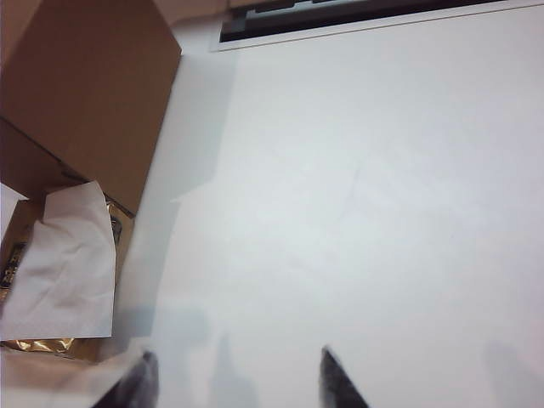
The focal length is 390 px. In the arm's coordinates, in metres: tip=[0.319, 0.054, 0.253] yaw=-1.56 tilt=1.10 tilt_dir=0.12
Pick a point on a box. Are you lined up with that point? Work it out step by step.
Box: pixel (84, 93)
Going straight down, the gripper lands: below the image
Gap right in the image ~ -0.186 m
Gap up in the image ~ 0.229 m
Image right, in the arm's axes = (cos(yaw), sin(yaw)) = (cos(-1.56), sin(-1.56)) = (0.011, -1.000)
Image up, in the arm's axes = (-sin(yaw), cos(yaw)) = (1.000, 0.011)
Move = gap right * image right + gap up * image up = -0.186 * (0.011, -1.000) + 0.229 * (1.000, 0.011) = (0.227, 0.189) m
Goal = tip + move = (0.319, 0.054) + (0.227, 0.189) = (0.546, 0.243) m
Length of the move = sqrt(0.227**2 + 0.189**2) = 0.295 m
Lined up (within 0.02 m)? 0.295 >= 0.02, so no
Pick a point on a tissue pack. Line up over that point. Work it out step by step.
Tissue pack: pixel (59, 272)
Going straight down, the gripper lands: below the image
Gap right in the image ~ -0.214 m
Gap up in the image ~ 0.095 m
Image right, in the arm's axes = (cos(yaw), sin(yaw)) = (cos(-1.56), sin(-1.56)) = (0.011, -1.000)
Image up, in the arm's axes = (-sin(yaw), cos(yaw)) = (1.000, 0.011)
Move = gap right * image right + gap up * image up = -0.214 * (0.011, -1.000) + 0.095 * (1.000, 0.011) = (0.093, 0.215) m
Goal = tip + move = (0.319, 0.054) + (0.093, 0.215) = (0.412, 0.269) m
Length of the move = sqrt(0.093**2 + 0.215**2) = 0.234 m
Lined up before moving (within 0.02 m)? 0.234 >= 0.02, so no
